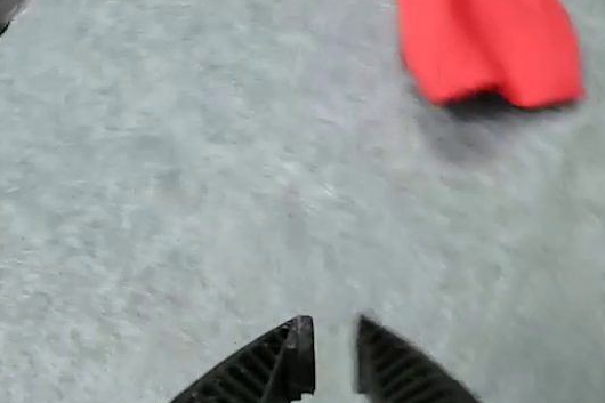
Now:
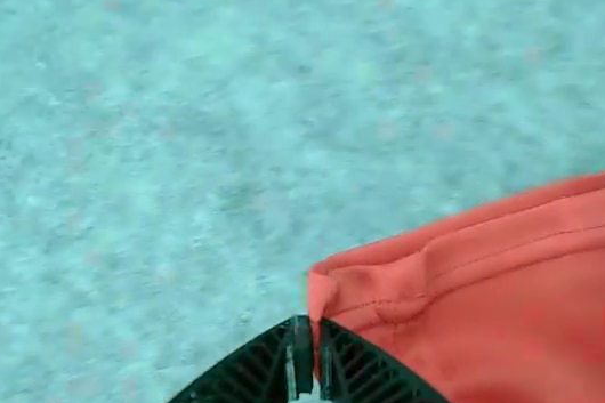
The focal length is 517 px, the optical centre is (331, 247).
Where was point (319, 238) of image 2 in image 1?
[231, 209]
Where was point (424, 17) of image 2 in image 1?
[279, 89]
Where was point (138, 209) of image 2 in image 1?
[126, 209]
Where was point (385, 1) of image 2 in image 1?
[258, 85]
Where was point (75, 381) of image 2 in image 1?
[83, 320]
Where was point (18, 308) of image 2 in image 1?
[50, 279]
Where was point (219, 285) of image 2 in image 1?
[173, 245]
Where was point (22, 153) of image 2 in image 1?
[59, 190]
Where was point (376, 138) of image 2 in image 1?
[260, 151]
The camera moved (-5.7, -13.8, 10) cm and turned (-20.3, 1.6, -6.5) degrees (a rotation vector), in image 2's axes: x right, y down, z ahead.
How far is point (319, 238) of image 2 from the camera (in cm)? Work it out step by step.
Same point in image 1: (231, 209)
Lens distortion: small
Corrected for the turn = (231, 209) rotated by (20.3, -1.6, 6.5) degrees = (222, -3)
Shift in y = -3 - 238 = -241 px
Pixels from centre = -3 - 247 = -250 px
Depth = (focal length * move down - pixels from centre * move ahead) / shift = (517 * (-13.8) - (-250) * 10) / (-241) = (-7134.6 - (-2500)) / (-241) = -4634.6 / (-241) = 19.2 cm
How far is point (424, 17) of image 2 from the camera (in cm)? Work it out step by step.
Same point in image 1: (279, 89)
Lens distortion: small
Corrected for the turn = (279, 89) rotated by (20.3, -1.6, 6.5) degrees = (286, -155)
Shift in y = -155 - 17 = -172 px
Pixels from centre = -155 - 247 = -402 px
Depth = (focal length * move down - pixels from centre * move ahead) / shift = (517 * (-13.8) - (-402) * 10) / (-172) = (-7134.6 - (-4020)) / (-172) = -3114.6 / (-172) = 18.1 cm
